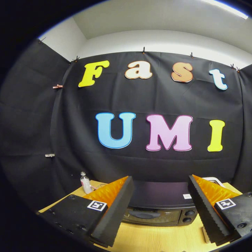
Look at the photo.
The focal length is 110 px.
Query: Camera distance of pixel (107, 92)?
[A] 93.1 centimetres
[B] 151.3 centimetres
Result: [A] 93.1 centimetres
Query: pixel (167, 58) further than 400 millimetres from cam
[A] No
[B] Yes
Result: [B] Yes
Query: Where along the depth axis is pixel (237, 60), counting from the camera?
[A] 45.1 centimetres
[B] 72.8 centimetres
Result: [B] 72.8 centimetres
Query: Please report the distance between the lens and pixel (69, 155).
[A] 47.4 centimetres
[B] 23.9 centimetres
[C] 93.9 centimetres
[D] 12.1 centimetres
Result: [C] 93.9 centimetres
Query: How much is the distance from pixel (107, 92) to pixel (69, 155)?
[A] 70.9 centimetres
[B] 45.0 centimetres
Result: [A] 70.9 centimetres
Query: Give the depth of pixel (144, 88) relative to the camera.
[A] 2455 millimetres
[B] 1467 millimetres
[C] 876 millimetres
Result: [C] 876 millimetres
